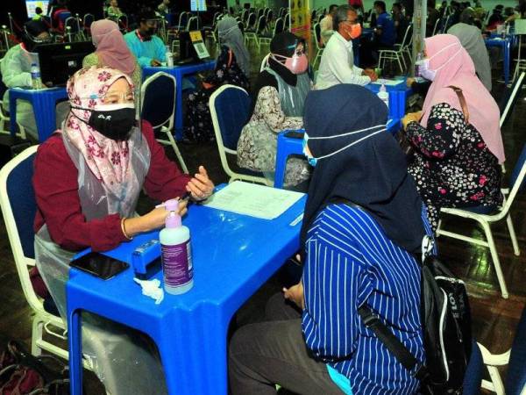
I'd like to know the width of the hand sanitizer bottle seen at <175, 253>. Use m.
=> 0.07 m
how far is it the computer monitor seen at <61, 60> to the hand sanitizer bottle seen at <175, 253>
Use m.
=> 2.97 m
What distance is the computer monitor seen at <61, 60> from the camera at, in m?
=> 4.37 m
How long is the hand sanitizer bottle seen at <175, 253> in actual size, in m?
=> 0.20 m
